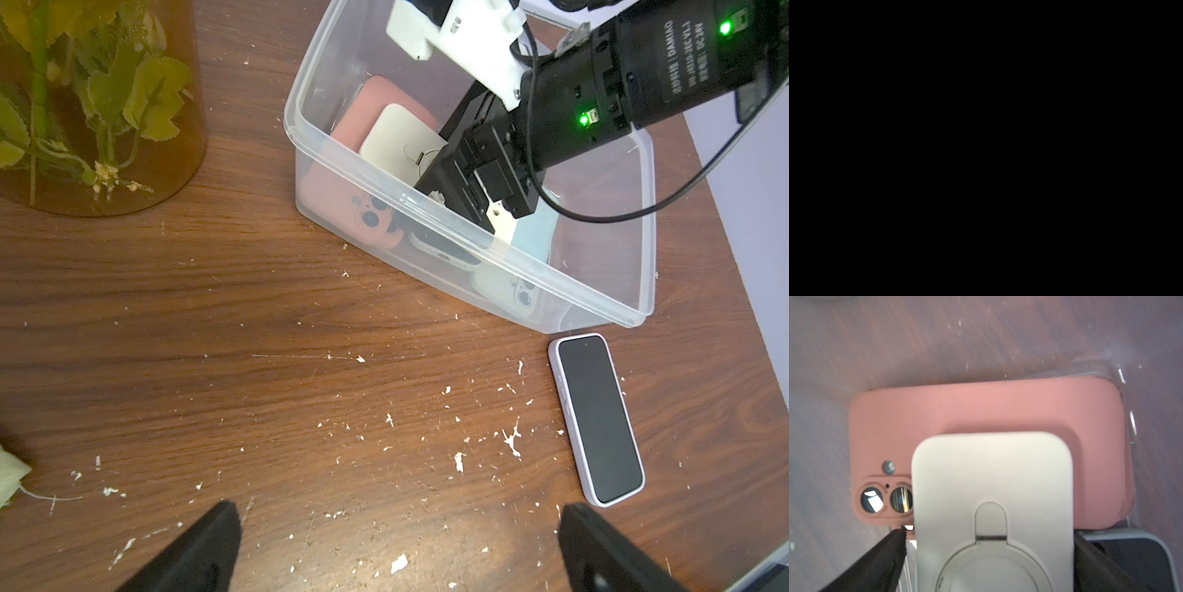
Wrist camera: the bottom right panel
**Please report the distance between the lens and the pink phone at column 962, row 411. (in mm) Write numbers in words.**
ninety millimetres

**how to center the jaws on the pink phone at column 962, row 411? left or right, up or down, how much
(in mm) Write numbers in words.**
six millimetres left, sixty-two millimetres up

